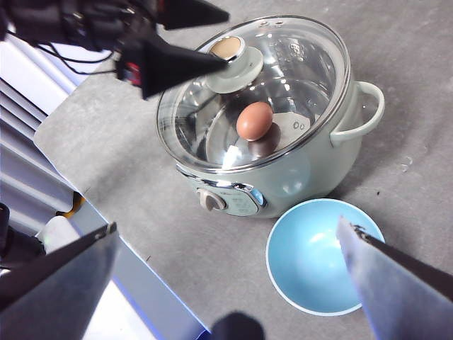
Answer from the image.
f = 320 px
**Question:** To get the lid farther from the gripper, should someone slide it left or right in the camera image?
**Answer:** Right.

**Question:** As seen from the camera, a string stretched from the lid to the gripper would run in which direction, left or right?
**Answer:** Left.

